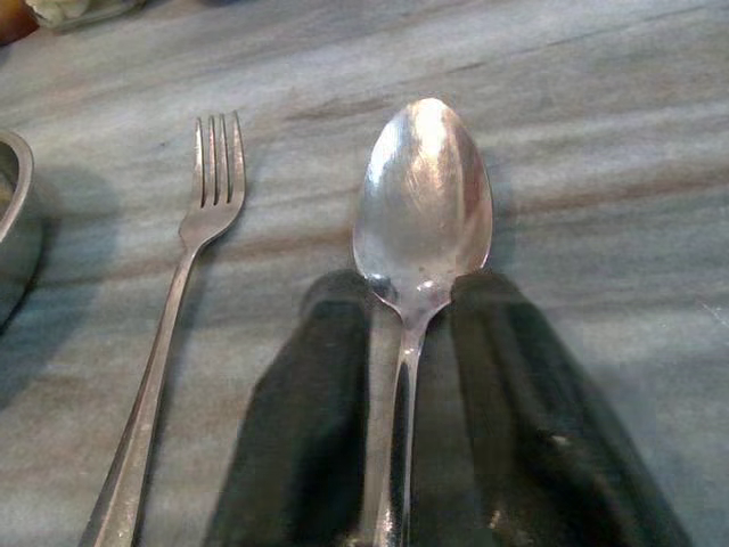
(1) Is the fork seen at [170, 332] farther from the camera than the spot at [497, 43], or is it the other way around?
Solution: For the fork seen at [170, 332] versus the spot at [497, 43], the deeper object is the spot at [497, 43].
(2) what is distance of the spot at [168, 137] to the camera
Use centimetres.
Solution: Seen from the camera, the spot at [168, 137] lies at a depth of 22.5 centimetres.
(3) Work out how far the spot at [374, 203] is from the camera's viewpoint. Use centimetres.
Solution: Looking through the camera, the spot at [374, 203] is about 13.2 centimetres away.
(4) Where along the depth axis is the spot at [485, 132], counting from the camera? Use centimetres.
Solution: From where the picture was taken, the spot at [485, 132] is about 16.9 centimetres away.
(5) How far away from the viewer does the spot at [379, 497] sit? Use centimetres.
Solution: Measured from the camera, the spot at [379, 497] is 9.7 centimetres away.
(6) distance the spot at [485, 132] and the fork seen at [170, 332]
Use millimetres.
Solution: The vector from the spot at [485, 132] to the fork seen at [170, 332] has a length of 129 millimetres.
